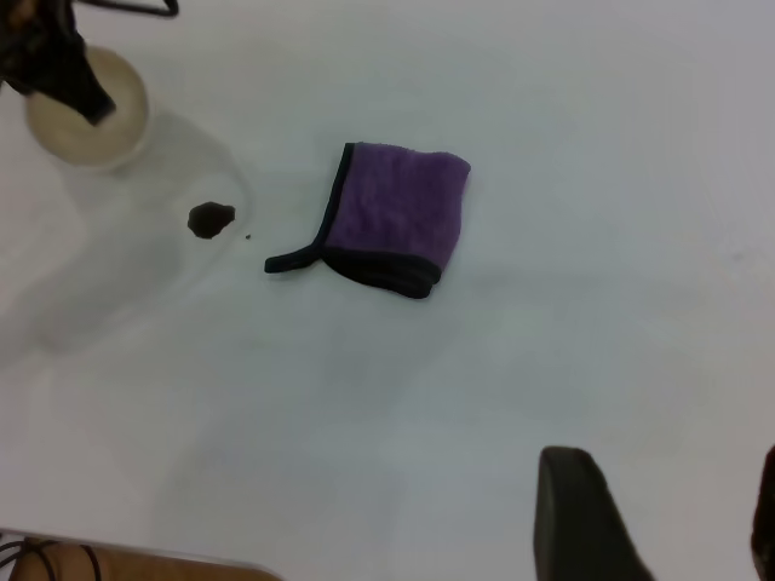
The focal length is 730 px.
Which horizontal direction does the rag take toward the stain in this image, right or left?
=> left
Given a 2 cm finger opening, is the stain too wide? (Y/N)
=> Y
